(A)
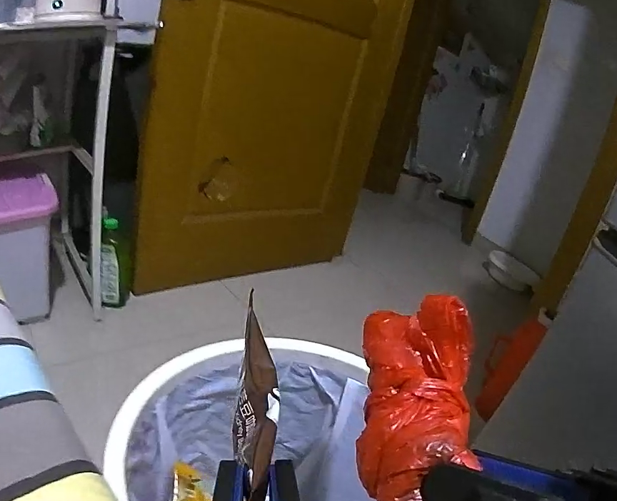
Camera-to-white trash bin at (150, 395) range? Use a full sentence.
Along the camera's viewing axis, the white trash bin at (150, 395) is 25.6 centimeters out.
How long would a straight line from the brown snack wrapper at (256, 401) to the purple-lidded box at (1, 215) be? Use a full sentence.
The distance of the brown snack wrapper at (256, 401) from the purple-lidded box at (1, 215) is about 88.8 centimeters.
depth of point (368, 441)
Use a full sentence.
In camera coordinates, point (368, 441) has a depth of 16.2 centimeters.
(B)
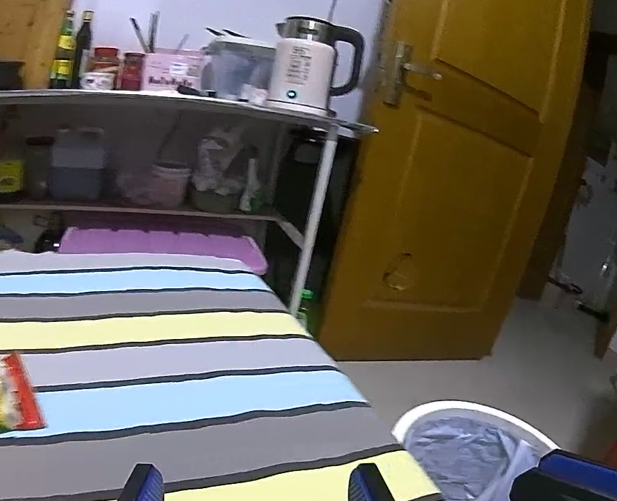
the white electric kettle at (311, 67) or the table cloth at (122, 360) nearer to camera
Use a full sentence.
In the comparison between the white electric kettle at (311, 67) and the table cloth at (122, 360), the closer to the camera is the table cloth.
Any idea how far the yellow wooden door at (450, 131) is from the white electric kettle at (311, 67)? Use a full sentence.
The segment joining the yellow wooden door at (450, 131) and the white electric kettle at (311, 67) has a length of 48.9 centimeters.
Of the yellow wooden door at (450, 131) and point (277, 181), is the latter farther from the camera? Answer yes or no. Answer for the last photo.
Yes.
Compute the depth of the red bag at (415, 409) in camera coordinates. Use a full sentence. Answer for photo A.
The camera is separated from the red bag at (415, 409) by 16.3 centimeters.
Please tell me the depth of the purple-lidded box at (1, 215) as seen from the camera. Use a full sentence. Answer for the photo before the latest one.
The image puts the purple-lidded box at (1, 215) at a depth of 75.5 centimeters.
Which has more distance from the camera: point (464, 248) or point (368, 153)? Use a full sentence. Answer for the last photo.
Of point (368, 153) and point (464, 248), the one with the larger depth is point (464, 248).
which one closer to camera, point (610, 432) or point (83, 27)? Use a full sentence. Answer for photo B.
Of point (610, 432) and point (83, 27), the lower depth value goes to point (83, 27).
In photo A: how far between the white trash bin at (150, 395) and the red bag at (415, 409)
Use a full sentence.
The distance of the white trash bin at (150, 395) from the red bag at (415, 409) is about 17.4 centimeters.
